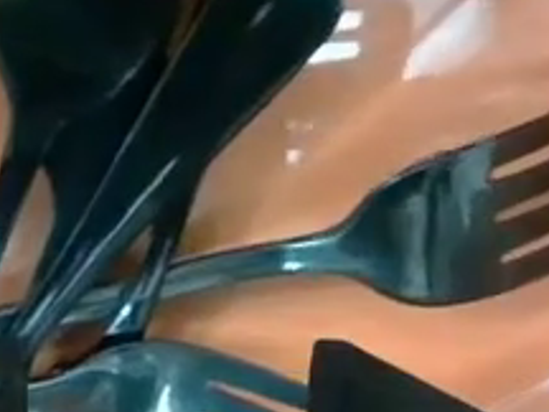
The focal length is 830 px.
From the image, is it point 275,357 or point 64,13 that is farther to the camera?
point 275,357

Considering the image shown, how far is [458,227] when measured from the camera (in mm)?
132

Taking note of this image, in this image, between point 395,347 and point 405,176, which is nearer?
point 405,176

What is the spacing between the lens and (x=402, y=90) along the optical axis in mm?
135

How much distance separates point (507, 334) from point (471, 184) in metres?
0.037

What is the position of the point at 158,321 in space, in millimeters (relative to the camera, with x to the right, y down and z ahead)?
(-20, 20, 139)

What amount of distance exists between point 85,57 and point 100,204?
0.023 m

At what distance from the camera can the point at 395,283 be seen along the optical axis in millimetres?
133

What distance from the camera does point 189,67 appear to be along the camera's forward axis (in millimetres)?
120

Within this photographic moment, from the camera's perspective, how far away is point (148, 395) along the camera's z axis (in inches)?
5.47

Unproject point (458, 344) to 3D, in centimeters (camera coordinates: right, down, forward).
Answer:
(3.1, 2.4, 15.3)

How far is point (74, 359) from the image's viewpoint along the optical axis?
0.135m

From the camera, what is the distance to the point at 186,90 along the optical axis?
12.1 cm

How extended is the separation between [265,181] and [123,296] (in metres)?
0.029

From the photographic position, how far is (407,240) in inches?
5.17

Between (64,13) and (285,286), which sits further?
(285,286)

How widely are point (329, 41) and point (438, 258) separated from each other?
3.7 centimetres

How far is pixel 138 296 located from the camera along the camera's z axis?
0.133 metres

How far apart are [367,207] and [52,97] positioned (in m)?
0.050

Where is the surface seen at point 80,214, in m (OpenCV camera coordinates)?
(-0.030, 0.001, 0.125)

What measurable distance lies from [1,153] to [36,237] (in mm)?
15
